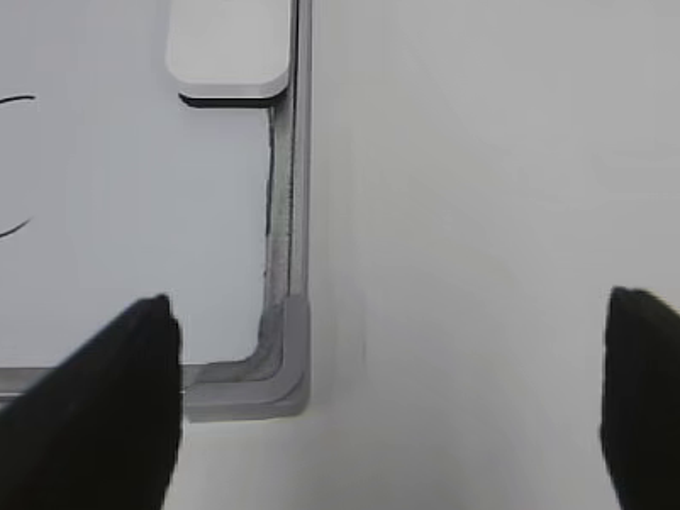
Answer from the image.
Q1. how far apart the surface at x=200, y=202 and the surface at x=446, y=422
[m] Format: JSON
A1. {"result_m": 0.151}

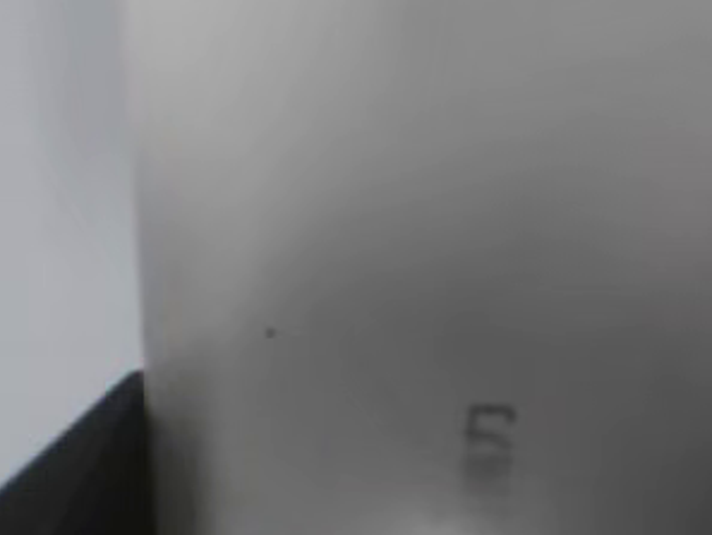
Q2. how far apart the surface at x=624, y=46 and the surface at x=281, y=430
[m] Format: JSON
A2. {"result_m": 0.043}

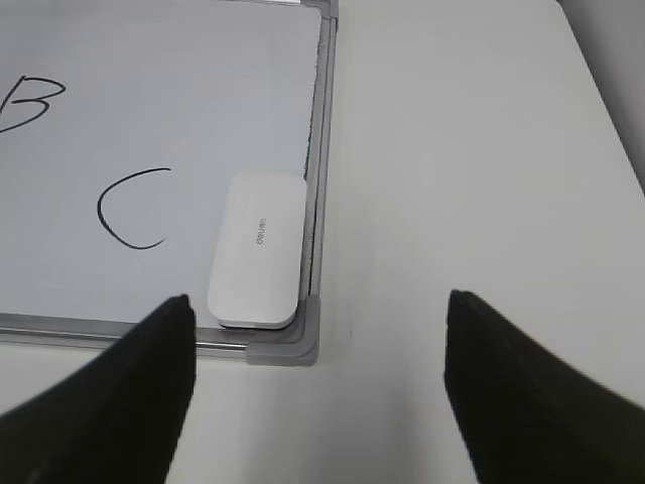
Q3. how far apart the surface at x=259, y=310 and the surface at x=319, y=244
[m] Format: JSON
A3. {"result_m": 0.086}

